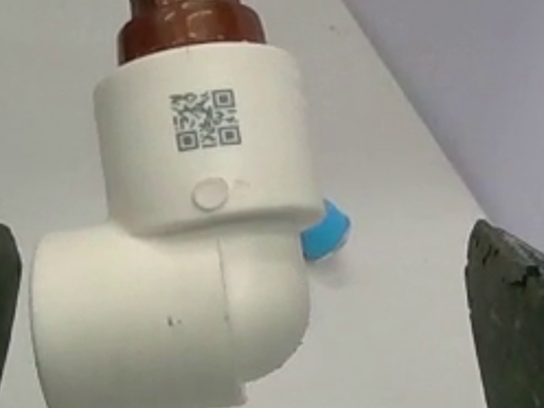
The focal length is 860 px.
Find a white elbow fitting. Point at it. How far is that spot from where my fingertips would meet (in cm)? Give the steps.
Where the fingertips would meet: at (243, 251), depth ≈ 14.9 cm
White elbow fitting: at (170, 303), depth ≈ 13.4 cm
Ahead = object depth - fingertip depth = 13.4 - 14.9 = -1.5 cm
Right of the fingertips ≈ -1.1 cm
Down from the fingertips ≈ 0.6 cm
Distance = √(ahead² + right² + down²) = √((-1.5)² + (-1.1)² + 0.6²) = 2.0 cm
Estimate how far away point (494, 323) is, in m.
0.134
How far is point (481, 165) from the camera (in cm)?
76.8
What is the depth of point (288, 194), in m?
0.137
